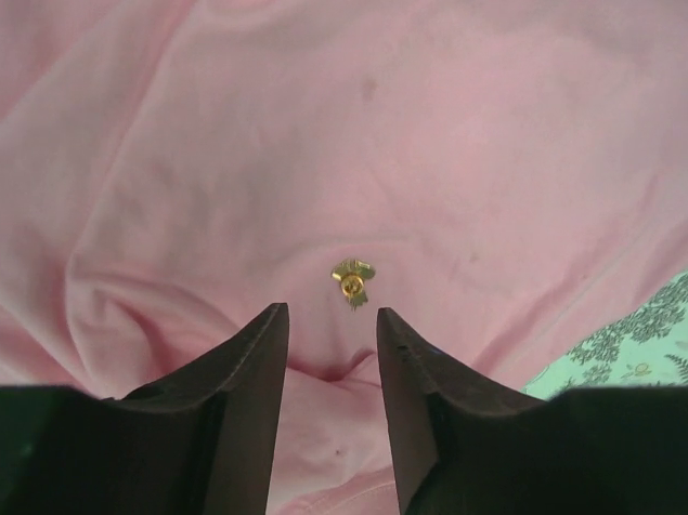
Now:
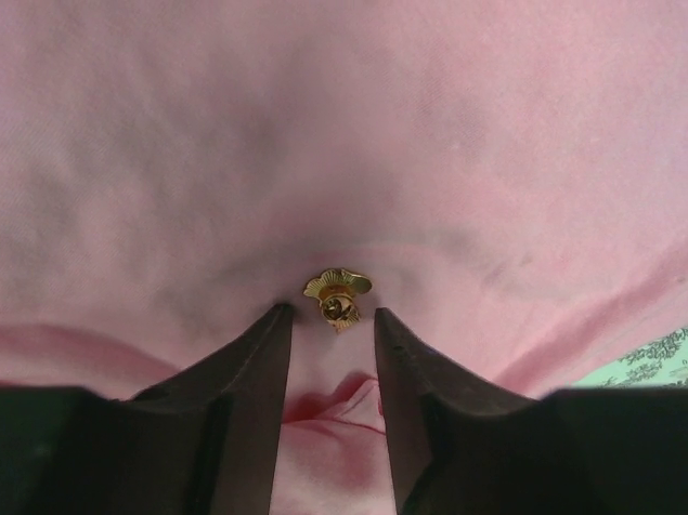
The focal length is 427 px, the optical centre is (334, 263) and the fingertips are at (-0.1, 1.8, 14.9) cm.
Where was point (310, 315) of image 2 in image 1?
[335, 293]
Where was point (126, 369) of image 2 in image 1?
[207, 321]
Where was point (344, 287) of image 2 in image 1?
[356, 274]
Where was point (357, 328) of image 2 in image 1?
[366, 306]
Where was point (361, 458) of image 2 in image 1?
[368, 401]
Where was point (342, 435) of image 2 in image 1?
[354, 388]
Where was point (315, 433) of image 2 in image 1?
[334, 386]
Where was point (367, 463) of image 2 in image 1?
[373, 405]
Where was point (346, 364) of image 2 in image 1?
[359, 336]
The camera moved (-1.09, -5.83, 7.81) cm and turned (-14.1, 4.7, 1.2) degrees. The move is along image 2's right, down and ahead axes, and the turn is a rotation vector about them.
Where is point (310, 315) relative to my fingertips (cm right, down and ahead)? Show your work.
In image 1: (335, 293)
Lens distortion: small
Without the rotation = (335, 293) rotated by (14.1, -4.7, -1.2) degrees = (299, 187)
Shift in y = 187 - 315 = -128 px
Pixels from centre = 187 - 263 = -76 px
Depth = (focal length × move down - pixels from centre × move ahead) / shift = (427 × (-5.83) - (-76) × 7.81) / (-128) = (-2489.41 - (-593.56)) / (-128) = -1895.85 / (-128) = 14.8 cm
Right of the camera = (x - centre x) × depth / focal length = (310 - 334) × 14.8 / 427 = -0.8 cm
Down from the camera = (y - centre y) × depth / focal length = (315 - 263) × 14.8 / 427 = 1.8 cm
Offset = (right, down, depth) - fingertips = (-0.8, 1.8, 14.8) - (-0.1, 1.8, 14.9) = (-0.7, 0.0, -0.1) cm
Is that point where the fingertips would close? yes
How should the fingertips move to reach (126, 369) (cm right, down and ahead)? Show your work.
In image 1: (207, 321)
Lens distortion: small
Without the rotation = (207, 321) rotated by (14.1, -4.7, -1.2) degrees = (168, 219)
Shift in y = 219 - 369 = -150 px
Pixels from centre = 219 - 263 = -44 px
Depth = (focal length × move down - pixels from centre × move ahead) / shift = (427 × (-5.83) - (-44) × 7.81) / (-150) = (-2489.41 - (-343.64)) / (-150) = -2145.77 / (-150) = 14.3 cm
Right of the camera = (x - centre x) × depth / focal length = (126 - 334) × 14.3 / 427 = -7.0 cm
Down from the camera = (y - centre y) × depth / focal length = (369 - 263) × 14.3 / 427 = 3.5 cm
Offset = (right, down, depth) - fingertips = (-7.0, 3.5, 14.3) - (-0.1, 1.8, 14.9) = (-6.9, 1.7, -0.6) cm
Is that point where the fingertips would close? no
